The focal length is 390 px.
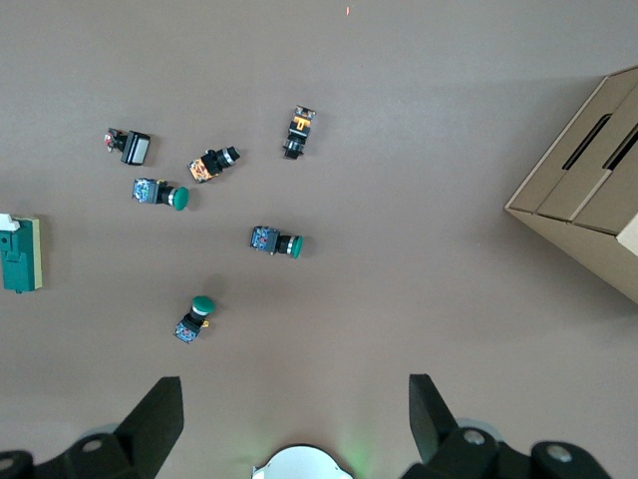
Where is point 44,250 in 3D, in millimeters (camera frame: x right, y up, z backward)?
(-473, -17, -652)

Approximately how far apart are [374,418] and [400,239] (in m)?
0.331

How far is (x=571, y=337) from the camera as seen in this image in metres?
0.654

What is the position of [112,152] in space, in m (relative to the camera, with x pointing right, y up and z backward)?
(-0.337, 0.143, -0.617)

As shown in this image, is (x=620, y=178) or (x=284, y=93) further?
(x=284, y=93)

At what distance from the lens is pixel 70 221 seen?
2.103 feet

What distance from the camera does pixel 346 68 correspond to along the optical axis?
1.909 ft

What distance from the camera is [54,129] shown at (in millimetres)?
613

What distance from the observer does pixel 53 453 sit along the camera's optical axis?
73.1cm

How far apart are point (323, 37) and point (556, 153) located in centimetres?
38.8

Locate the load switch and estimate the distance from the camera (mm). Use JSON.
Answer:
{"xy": [21, 256], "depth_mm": 618}

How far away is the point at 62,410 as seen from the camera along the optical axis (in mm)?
713

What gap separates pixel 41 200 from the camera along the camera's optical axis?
25.02 inches

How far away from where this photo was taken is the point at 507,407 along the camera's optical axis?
2.240ft

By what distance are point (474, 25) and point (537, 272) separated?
400 millimetres

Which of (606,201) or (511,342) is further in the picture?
(511,342)

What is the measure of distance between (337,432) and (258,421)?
146 millimetres

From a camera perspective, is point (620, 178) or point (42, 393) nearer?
point (620, 178)
